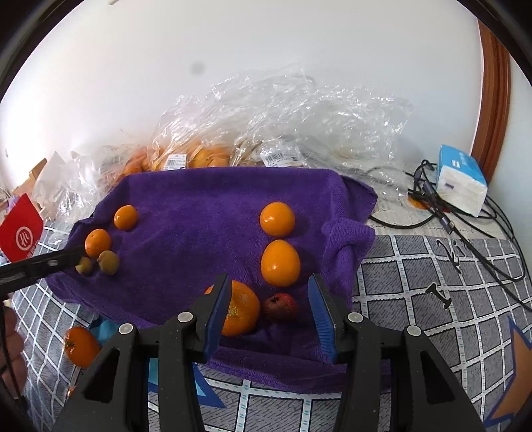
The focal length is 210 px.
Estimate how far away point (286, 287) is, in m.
0.159
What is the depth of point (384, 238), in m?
0.186
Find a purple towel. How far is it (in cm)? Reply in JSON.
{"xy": [206, 213], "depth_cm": 23.6}
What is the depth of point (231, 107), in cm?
30.0
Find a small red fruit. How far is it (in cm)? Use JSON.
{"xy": [281, 306], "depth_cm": 13.0}
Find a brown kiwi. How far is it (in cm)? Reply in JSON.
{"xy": [108, 262], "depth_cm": 16.4}
